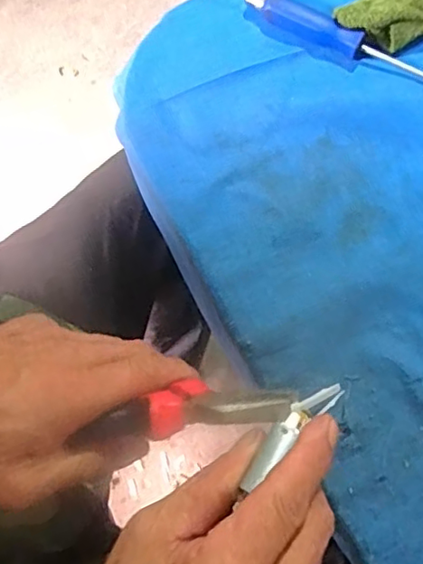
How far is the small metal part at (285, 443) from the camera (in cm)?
26.5
